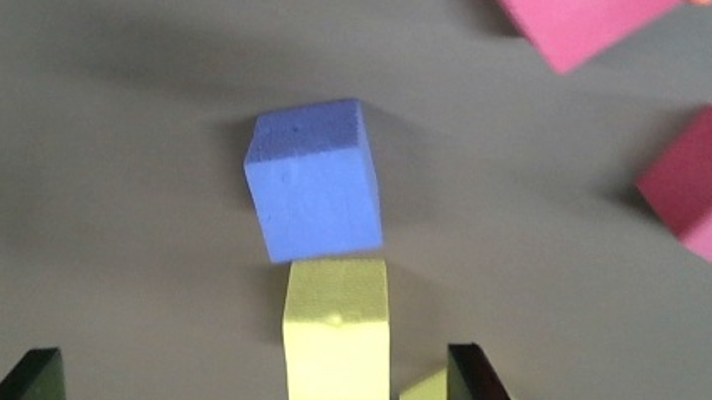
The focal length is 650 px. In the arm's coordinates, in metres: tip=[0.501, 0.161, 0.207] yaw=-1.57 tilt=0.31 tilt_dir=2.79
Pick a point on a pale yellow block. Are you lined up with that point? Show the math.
Pale yellow block: at (338, 296)
Where the gripper would land: (317, 74)
Gap right in the picture ≈ 0.016 m
Gap up in the picture ≈ -0.125 m
Picture right, in the arm's axes = (cos(yaw), sin(yaw)) = (cos(-1.57), sin(-1.57)) = (0.001, -1.000)
Picture up, in the arm's axes = (-sin(yaw), cos(yaw)) = (1.000, 0.001)
Move = gap right * picture right + gap up * picture up = 0.016 * (0.001, -1.000) + (-0.125) * (1.000, 0.001) = (-0.125, -0.016) m
Target = tip + move = (0.501, 0.161) + (-0.125, -0.016) = (0.376, 0.145) m
Distance to move = sqrt((-0.125)^2 + (-0.016)^2) = 0.126 m
Lined up (within 0.02 m)? 0.126 >= 0.02, so no
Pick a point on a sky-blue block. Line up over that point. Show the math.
Sky-blue block: at (308, 165)
Where the gripper would land: (317, 74)
Gap right in the picture ≈ 0.000 m
Gap up in the picture ≈ -0.026 m
Picture right, in the arm's axes = (cos(yaw), sin(yaw)) = (cos(-1.57), sin(-1.57)) = (0.001, -1.000)
Picture up, in the arm's axes = (-sin(yaw), cos(yaw)) = (1.000, 0.001)
Move = gap right * picture right + gap up * picture up = 0.000 * (0.001, -1.000) + (-0.026) * (1.000, 0.001) = (-0.026, 0.000) m
Target = tip + move = (0.501, 0.161) + (-0.026, 0.000) = (0.475, 0.161) m
Distance to move = sqrt((-0.026)^2 + 0.000^2) = 0.026 m
Lined up before moving (within 0.02 m)? 0.026 >= 0.02, so no
